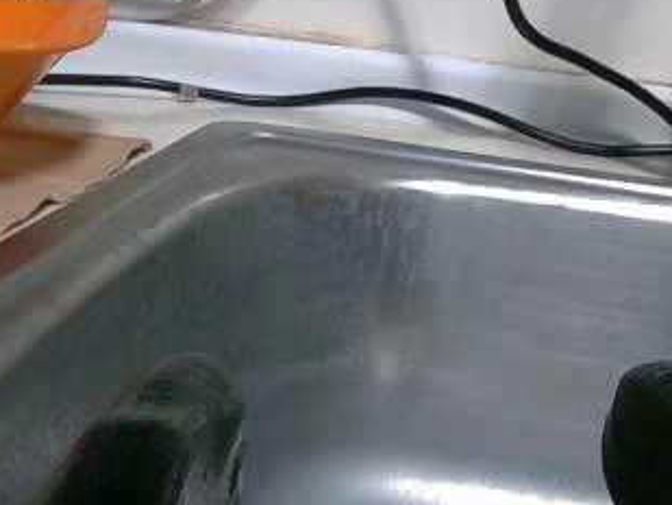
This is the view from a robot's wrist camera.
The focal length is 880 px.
Query: The point at (475, 323) — depth? Report lengths in metres. Roughly is fine.
Result: Roughly 0.42 m from the viewpoint.
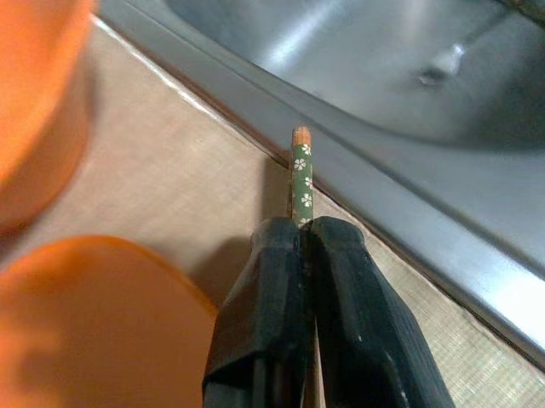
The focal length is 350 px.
Query: The mat near (162, 188) — depth? Report lengths in metres. Roughly is fine.
Result: Roughly 0.16 m from the viewpoint.
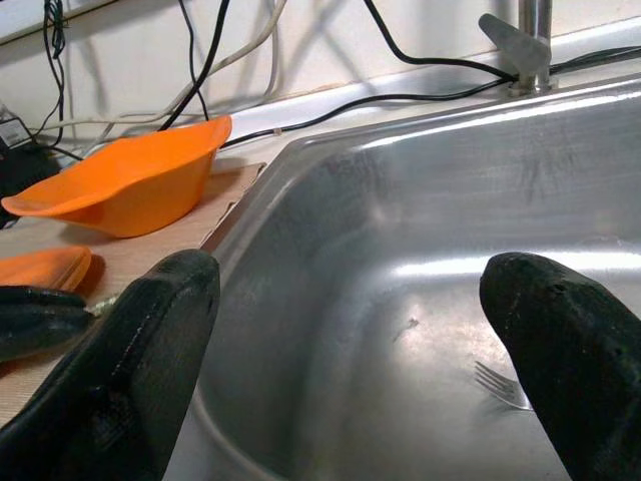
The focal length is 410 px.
Query: The point at (238, 461) — depth? Report lengths in metres. Roughly is fine.
Result: Roughly 0.15 m from the viewpoint.
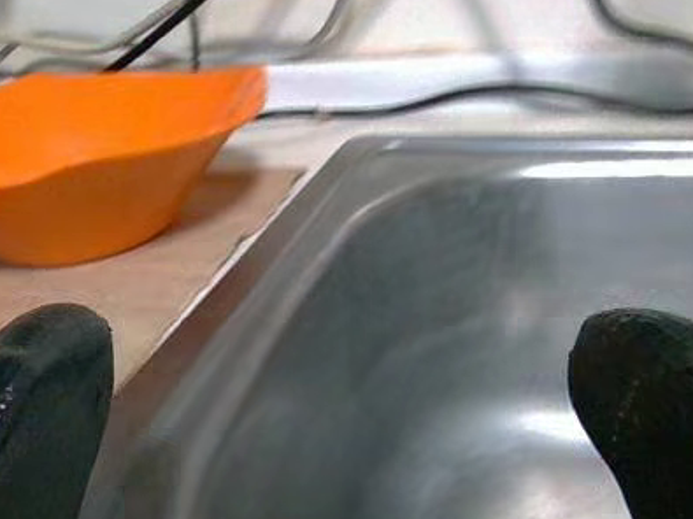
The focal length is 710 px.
Query: The point at (258, 269) — depth? Report lengths in metres. Roughly is fine.
Result: Roughly 0.29 m from the viewpoint.
